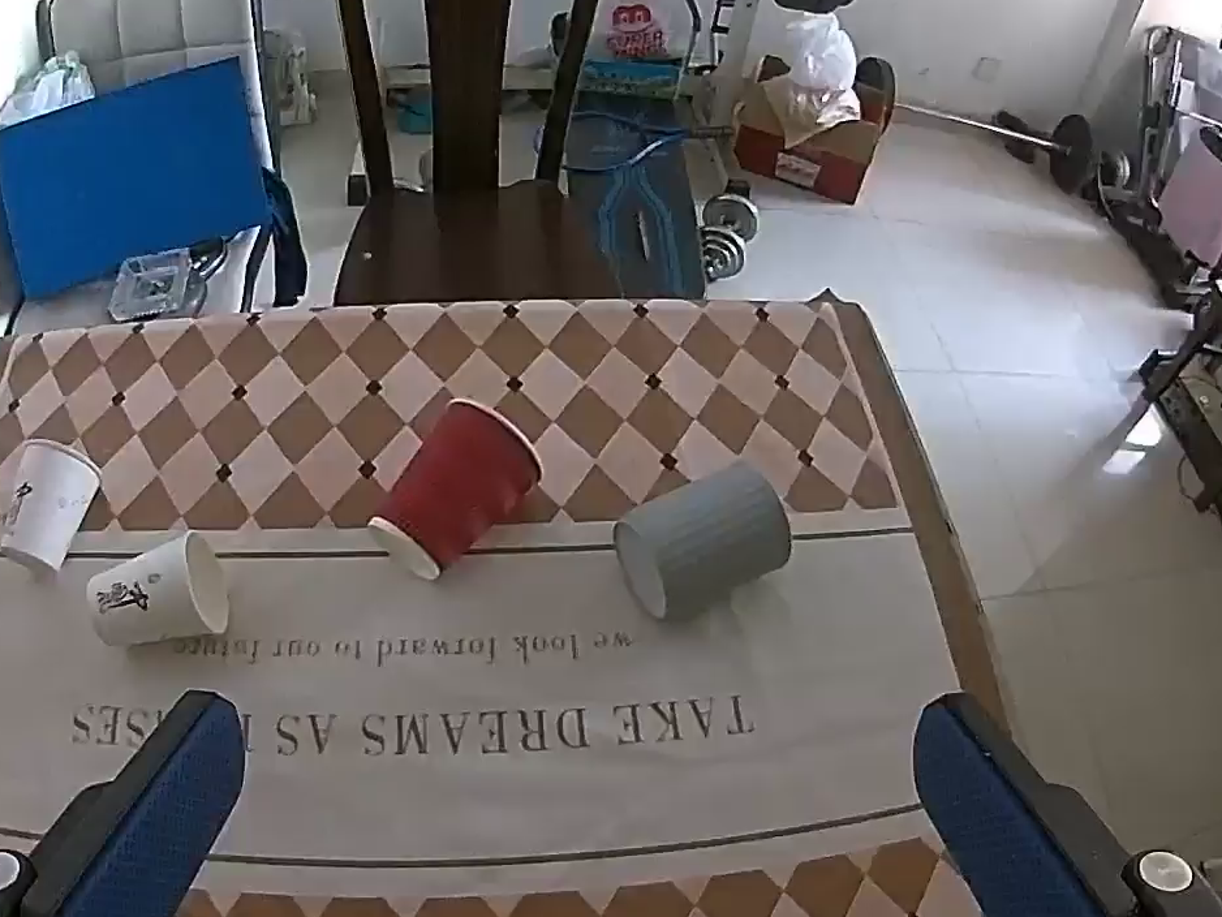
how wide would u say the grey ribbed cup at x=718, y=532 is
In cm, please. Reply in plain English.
The real width of the grey ribbed cup at x=718, y=532 is roughly 7.6 cm.
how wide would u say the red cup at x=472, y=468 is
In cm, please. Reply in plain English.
The real width of the red cup at x=472, y=468 is roughly 7.3 cm.
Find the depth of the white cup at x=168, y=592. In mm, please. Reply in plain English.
From where the picture was taken, the white cup at x=168, y=592 is about 469 mm away.
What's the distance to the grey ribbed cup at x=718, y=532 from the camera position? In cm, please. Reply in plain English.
The distance between the lens and the grey ribbed cup at x=718, y=532 is 51.9 cm.
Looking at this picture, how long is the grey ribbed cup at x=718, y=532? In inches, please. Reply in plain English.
The estimate for the length of the grey ribbed cup at x=718, y=532 is 4.6 in.
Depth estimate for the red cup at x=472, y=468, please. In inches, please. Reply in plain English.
From where the picture was taken, the red cup at x=472, y=468 is about 21.1 in away.
